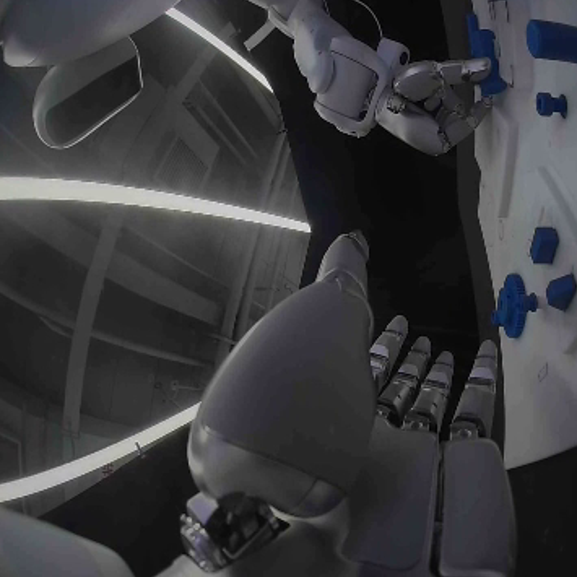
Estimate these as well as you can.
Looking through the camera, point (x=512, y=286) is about 16.0cm away.
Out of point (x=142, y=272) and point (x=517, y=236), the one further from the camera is point (x=142, y=272).
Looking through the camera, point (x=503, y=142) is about 13.7cm away.
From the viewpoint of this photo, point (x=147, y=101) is 150.0cm away.
